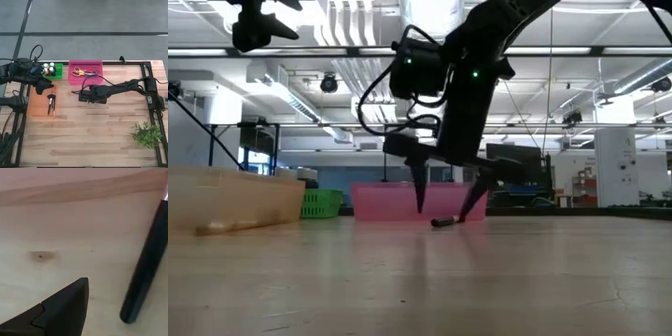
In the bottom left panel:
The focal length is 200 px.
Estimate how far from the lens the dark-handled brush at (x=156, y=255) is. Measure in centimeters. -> Measured from the camera, the dark-handled brush at (x=156, y=255) is 10.6 cm away.
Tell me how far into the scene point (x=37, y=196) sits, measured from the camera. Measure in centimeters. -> The camera sees point (x=37, y=196) at a depth of 14.8 cm.
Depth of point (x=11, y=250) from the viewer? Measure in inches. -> Measured from the camera, point (x=11, y=250) is 6.4 in away.
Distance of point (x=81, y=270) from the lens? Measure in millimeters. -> Point (x=81, y=270) has a depth from the camera of 138 mm.
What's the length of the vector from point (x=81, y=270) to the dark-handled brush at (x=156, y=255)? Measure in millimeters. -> Measured point to point, point (x=81, y=270) and the dark-handled brush at (x=156, y=255) are 54 mm apart.
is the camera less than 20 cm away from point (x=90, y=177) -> yes
